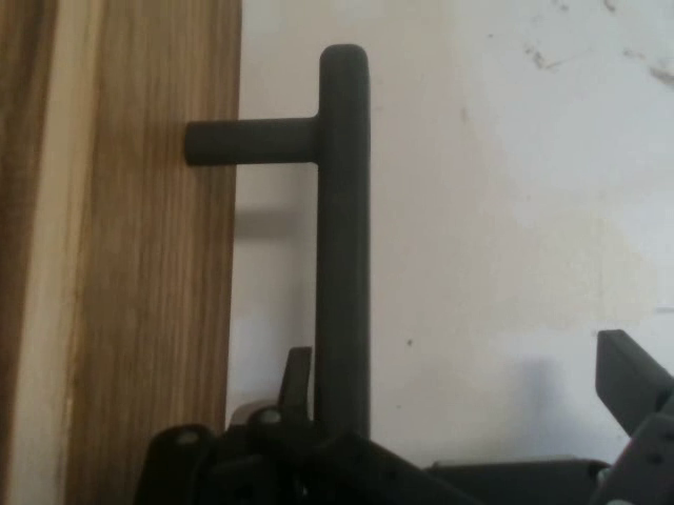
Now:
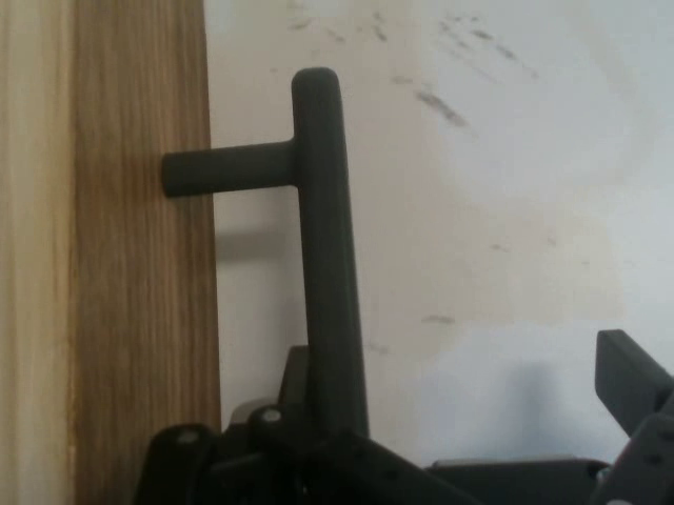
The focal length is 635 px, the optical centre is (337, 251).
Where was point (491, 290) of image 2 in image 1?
out of view
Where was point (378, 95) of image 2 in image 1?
[610, 69]
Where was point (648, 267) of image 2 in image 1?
out of view
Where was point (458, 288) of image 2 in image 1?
out of view
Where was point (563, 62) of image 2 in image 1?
out of view
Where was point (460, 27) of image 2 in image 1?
out of view
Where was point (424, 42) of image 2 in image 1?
[661, 17]
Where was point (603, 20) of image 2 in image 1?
out of view
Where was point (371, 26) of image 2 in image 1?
out of view
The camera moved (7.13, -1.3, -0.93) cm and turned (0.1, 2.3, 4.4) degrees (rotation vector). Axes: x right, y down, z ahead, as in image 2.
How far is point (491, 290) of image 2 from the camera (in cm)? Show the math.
In image 1: out of view, so can't triangulate
Estimated depth ≈ 23.9 cm
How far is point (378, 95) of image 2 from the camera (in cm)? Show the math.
In image 1: (610, 69)
Lens distortion: small
Without the rotation = (610, 69) rotated by (-0.1, -2.3, -4.4) degrees = (566, 54)
Parallax in x = 566 - 378 = 188 px
Pixels from centre = 566 - 337 = 229 px
Depth = (focal length × move right - pixels from centre × move ahead) / parallax = (635 × 7.13 - 229 × (-0.93)) / 188 = (4527.55 - (-212.97)) / 188 = 4740.52 / 188 = 25.2 cm
